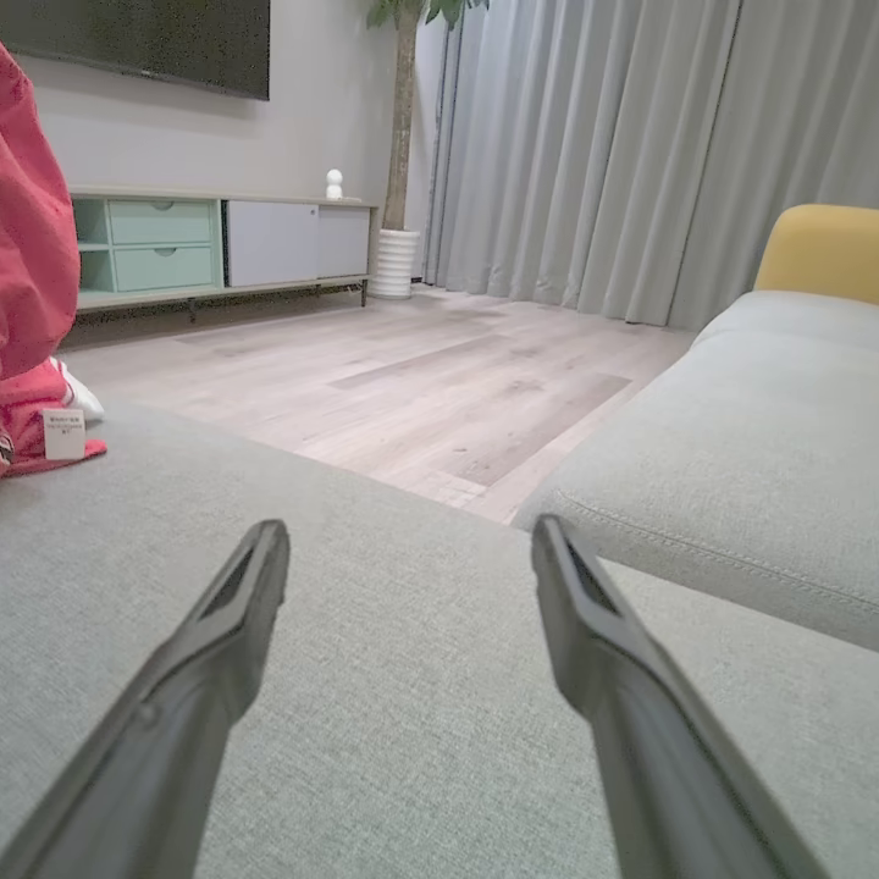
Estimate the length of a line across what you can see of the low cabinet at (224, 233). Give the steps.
Physical size ≈ 36.1 cm
Endpoints: (223, 194), (228, 295)
Size in the image = √((228 - 223)² + (295 - 194)²) = 101 px
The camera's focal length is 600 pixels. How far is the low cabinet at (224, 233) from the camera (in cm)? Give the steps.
Distance from the camera = focal length · physical size / size in the image = 600 · 36.1 / 101 = 214.5 cm
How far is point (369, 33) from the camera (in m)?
2.981
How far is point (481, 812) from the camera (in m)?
0.191
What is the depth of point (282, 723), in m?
0.217
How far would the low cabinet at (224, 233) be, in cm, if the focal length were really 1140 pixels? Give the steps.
Distance from the camera = focal length · physical size / size in the image = 1140 · 36.1 / 101 = 407.5 cm
